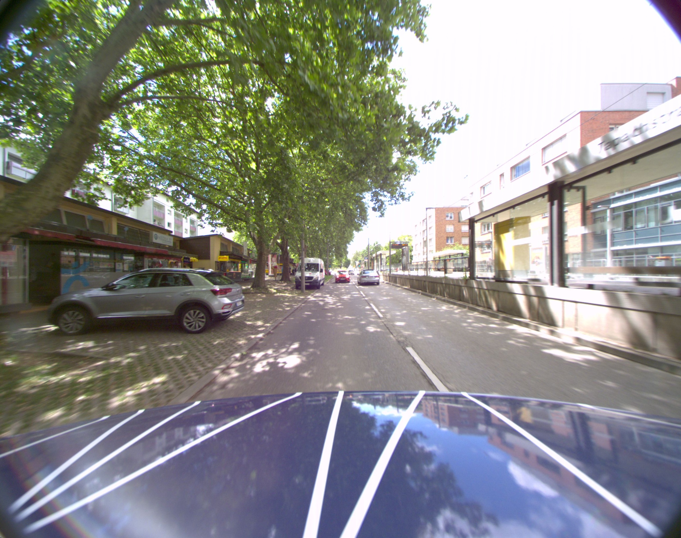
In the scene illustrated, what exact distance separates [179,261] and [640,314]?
19.6m

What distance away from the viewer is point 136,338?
5.82 meters

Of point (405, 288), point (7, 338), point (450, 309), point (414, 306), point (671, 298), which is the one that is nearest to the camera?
point (671, 298)

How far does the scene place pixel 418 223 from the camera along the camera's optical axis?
67031 millimetres

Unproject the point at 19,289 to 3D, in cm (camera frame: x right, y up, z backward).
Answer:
(-938, -52, -695)

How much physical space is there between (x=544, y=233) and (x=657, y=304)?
7.66ft

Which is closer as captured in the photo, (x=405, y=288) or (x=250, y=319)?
(x=250, y=319)

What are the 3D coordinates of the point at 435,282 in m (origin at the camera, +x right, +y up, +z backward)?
(4.75, -0.57, -12.11)

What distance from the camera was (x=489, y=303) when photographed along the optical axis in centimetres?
768

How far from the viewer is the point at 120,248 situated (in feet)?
29.3

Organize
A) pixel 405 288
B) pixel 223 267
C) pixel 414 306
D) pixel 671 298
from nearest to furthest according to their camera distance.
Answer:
1. pixel 671 298
2. pixel 414 306
3. pixel 405 288
4. pixel 223 267

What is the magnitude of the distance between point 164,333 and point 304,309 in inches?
196

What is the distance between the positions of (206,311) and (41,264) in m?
11.8

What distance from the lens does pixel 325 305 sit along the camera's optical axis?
11366 millimetres

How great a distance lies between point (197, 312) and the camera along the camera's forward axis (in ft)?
19.2

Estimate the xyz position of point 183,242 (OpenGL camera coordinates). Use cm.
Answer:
(-1242, 233, -1876)

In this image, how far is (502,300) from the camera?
7.01 m

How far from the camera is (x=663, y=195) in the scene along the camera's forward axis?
53.1ft

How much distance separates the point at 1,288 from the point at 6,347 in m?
3.18

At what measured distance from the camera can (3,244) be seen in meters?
3.66

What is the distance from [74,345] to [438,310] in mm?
10216

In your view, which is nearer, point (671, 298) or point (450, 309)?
point (671, 298)
